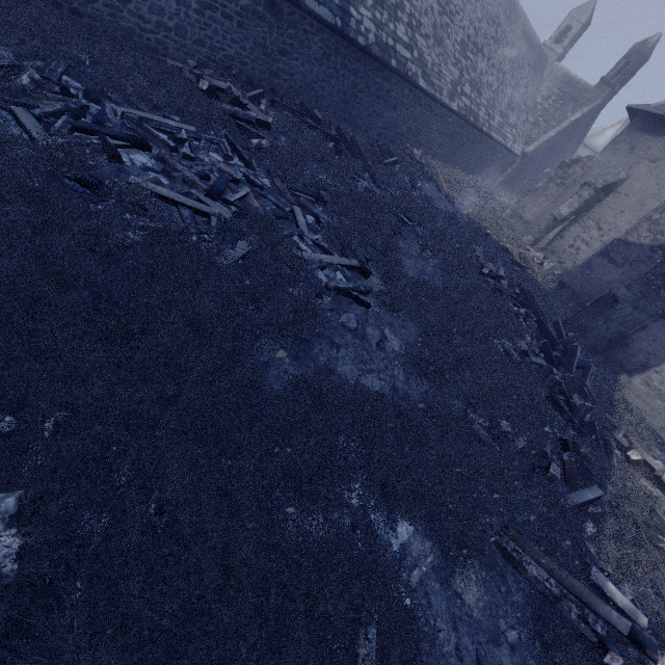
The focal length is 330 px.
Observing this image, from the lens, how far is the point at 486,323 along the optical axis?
27.5ft

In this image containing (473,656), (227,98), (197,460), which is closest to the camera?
(197,460)

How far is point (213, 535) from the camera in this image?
2.77 m

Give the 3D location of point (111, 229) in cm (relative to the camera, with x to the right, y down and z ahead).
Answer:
(-283, -132, 426)

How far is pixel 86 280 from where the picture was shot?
13.1 feet

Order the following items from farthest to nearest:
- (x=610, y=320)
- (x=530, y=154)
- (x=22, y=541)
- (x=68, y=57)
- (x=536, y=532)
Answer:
1. (x=530, y=154)
2. (x=610, y=320)
3. (x=68, y=57)
4. (x=536, y=532)
5. (x=22, y=541)

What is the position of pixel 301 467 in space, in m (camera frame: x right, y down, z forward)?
(-0.33, 1.43, 3.53)

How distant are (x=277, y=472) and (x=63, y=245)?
11.2ft

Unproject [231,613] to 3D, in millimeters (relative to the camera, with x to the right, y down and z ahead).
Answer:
(-771, 2138, 2529)

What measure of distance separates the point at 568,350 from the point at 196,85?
12641 mm

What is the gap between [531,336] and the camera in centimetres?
1030

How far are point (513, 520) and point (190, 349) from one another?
5.23m

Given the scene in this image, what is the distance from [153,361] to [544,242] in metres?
19.6

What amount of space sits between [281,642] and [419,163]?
59.6 feet

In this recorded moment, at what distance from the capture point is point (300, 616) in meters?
2.78

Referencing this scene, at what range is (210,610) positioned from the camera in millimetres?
2471

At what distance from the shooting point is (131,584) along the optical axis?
2273 millimetres

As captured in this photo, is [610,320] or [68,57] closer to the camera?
[68,57]

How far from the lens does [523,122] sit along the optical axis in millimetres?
25219

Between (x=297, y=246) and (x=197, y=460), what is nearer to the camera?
(x=197, y=460)

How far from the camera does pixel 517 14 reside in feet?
74.1

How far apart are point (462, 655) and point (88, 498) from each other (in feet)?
12.9

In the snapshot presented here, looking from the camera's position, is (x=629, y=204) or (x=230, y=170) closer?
(x=230, y=170)
